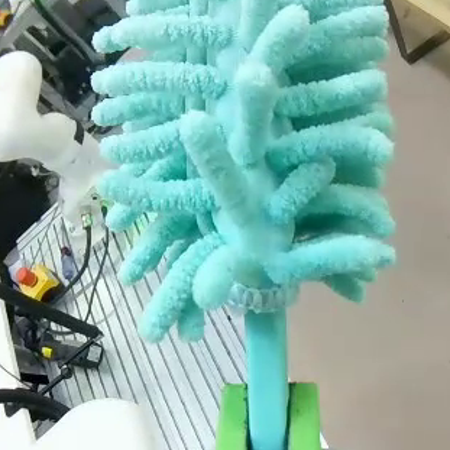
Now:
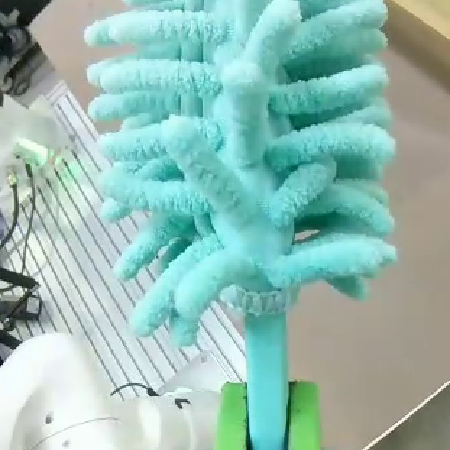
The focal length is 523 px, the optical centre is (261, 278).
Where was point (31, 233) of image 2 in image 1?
[100, 278]
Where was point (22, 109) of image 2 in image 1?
[102, 149]
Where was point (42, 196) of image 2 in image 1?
[116, 241]
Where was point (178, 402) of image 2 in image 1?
out of view
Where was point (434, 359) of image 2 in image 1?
out of view
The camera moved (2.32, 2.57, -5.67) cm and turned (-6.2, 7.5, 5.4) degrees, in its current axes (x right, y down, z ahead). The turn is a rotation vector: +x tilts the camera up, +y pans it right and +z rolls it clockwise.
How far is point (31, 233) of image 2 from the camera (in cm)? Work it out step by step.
Match in image 1: (100, 278)
Lens distortion: too large to triangulate
Depth by eye ≈ 111.1 cm
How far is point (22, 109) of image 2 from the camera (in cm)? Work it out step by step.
Match in image 1: (102, 149)
Lens distortion: too large to triangulate
Depth by eye ≈ 106.1 cm
